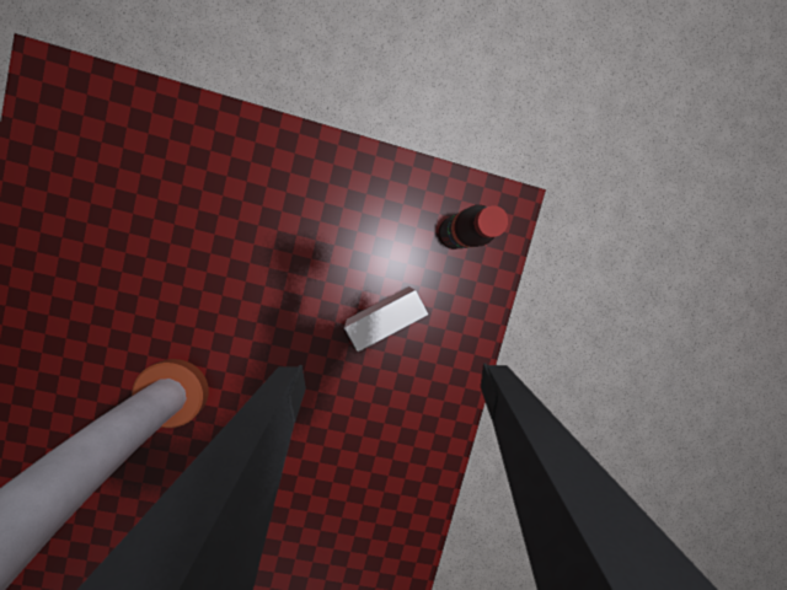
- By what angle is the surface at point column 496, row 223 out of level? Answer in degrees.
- 0°
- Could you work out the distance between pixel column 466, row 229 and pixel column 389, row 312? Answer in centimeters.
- 13.8 cm
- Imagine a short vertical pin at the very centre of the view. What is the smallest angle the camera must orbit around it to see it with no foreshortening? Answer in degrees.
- 82°
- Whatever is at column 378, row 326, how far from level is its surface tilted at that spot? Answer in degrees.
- 0°
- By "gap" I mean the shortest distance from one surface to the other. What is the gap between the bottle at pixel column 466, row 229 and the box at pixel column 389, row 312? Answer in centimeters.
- 7.5 cm
